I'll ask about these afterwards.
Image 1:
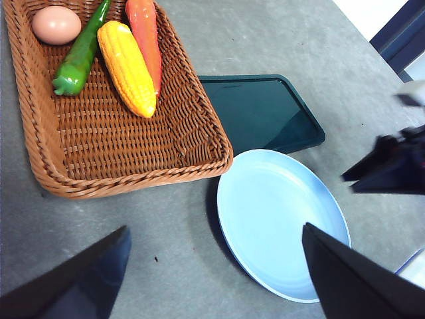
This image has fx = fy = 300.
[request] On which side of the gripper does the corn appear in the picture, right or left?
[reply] Left
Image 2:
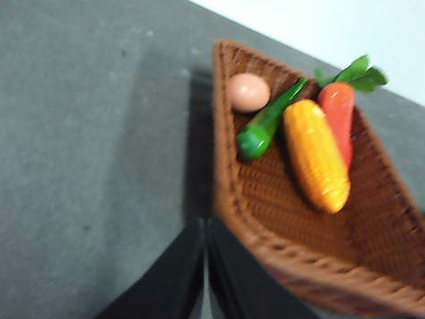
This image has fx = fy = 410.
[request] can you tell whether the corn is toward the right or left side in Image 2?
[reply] Right
